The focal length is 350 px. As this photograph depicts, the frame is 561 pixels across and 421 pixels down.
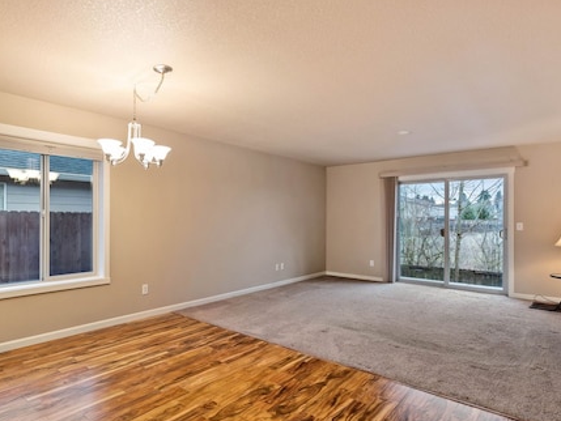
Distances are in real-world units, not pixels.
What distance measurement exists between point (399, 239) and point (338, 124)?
3661 millimetres

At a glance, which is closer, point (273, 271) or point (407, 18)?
point (407, 18)

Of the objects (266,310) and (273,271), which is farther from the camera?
(273,271)

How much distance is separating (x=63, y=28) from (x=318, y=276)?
6.40m

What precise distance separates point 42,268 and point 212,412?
98.4 inches

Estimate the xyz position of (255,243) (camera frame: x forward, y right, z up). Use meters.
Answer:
(5.95, -0.47, -0.58)

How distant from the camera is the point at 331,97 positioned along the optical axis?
352 cm

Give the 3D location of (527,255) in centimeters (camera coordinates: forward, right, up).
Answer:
(603, 374, -72)

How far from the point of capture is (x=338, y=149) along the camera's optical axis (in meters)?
6.09

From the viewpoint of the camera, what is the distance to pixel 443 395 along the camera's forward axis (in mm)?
2692

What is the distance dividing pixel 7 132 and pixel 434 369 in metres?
4.42

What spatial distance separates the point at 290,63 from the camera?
2.74 m

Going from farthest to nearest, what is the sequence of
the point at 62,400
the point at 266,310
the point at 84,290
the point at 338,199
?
the point at 338,199 > the point at 266,310 > the point at 84,290 > the point at 62,400

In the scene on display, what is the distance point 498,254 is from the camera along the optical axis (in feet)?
20.8

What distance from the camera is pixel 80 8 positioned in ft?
6.12

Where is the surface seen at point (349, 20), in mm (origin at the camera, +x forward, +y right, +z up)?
(2199, 385, 1119)

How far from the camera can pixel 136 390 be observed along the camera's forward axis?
7.91 feet

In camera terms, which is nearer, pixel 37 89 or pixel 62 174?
pixel 37 89

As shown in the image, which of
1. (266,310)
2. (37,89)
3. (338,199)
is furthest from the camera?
(338,199)

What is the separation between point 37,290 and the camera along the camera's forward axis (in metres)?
3.15

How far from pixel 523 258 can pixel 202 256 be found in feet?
16.4

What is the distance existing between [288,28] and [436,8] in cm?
81

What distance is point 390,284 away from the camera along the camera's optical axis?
22.7 feet
